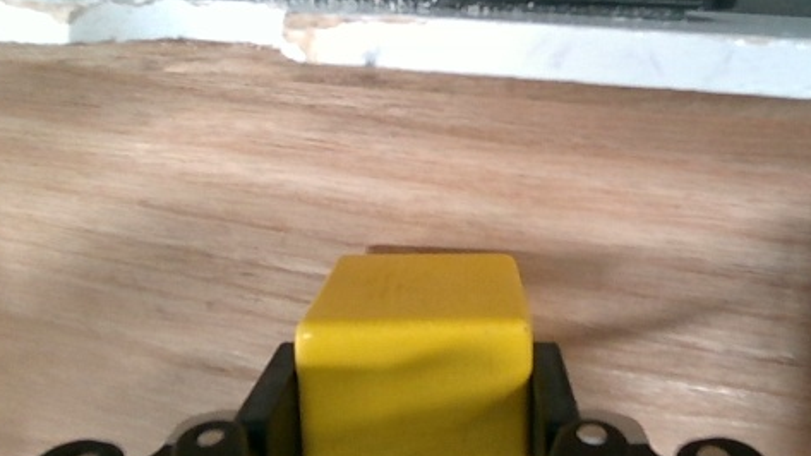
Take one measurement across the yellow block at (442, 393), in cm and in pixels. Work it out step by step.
Actual size ~ 4.7 cm
Edges: (300, 397), (526, 392)
Size in pixels = sqrt((526 - 300)**2 + (397 - 392)**2) = 226 px
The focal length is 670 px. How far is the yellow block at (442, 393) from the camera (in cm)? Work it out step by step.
Distance = focal length * actual size / size in pixels = 670 * 4.7 / 226 = 13.9 cm
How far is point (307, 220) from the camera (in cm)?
18.9
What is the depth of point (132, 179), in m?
0.195
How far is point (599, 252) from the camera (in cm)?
17.7
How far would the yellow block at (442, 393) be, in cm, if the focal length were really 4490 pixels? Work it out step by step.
Distance = focal length * actual size / size in pixels = 4490 * 4.7 / 226 = 93.4 cm
